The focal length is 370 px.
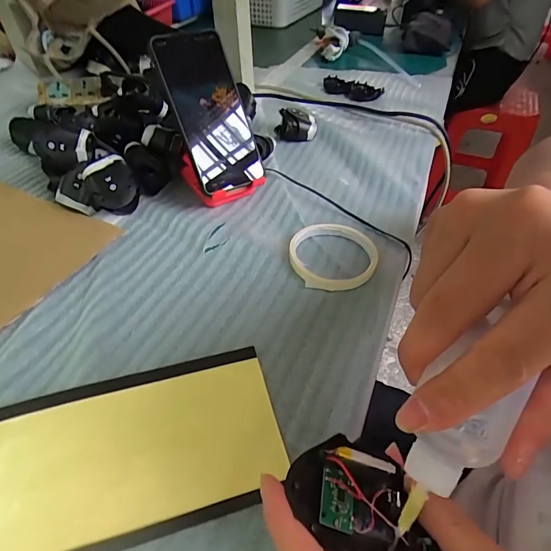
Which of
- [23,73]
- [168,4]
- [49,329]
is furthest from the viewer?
[168,4]

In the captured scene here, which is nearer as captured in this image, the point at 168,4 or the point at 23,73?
the point at 23,73

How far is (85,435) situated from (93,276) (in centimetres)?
15.8

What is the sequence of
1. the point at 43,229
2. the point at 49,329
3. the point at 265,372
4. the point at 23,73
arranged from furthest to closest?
1. the point at 23,73
2. the point at 43,229
3. the point at 49,329
4. the point at 265,372

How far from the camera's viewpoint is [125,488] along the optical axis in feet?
0.740

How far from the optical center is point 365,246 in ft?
1.268

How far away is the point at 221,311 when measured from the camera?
329mm

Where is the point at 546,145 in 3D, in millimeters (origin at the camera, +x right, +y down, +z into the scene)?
(212, -102, 289)

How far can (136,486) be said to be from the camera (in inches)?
8.92

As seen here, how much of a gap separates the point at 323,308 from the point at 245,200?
17.9 centimetres

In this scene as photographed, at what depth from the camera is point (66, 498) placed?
0.222 metres

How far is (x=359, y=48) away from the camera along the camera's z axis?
81.6cm

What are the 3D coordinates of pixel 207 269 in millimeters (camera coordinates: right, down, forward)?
(-66, -6, 363)

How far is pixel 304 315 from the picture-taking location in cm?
32.7

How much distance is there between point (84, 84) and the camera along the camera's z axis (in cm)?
62.7

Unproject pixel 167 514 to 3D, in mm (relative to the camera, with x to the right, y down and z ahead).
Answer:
(-64, 141, 218)

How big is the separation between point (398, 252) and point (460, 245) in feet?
0.816

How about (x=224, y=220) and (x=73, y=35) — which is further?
(x=73, y=35)

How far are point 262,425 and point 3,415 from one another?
0.178 m

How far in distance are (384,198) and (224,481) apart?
34.7 cm

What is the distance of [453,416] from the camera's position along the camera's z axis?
5.21 inches

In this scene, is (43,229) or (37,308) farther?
(43,229)

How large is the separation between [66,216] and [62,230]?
0.058 feet
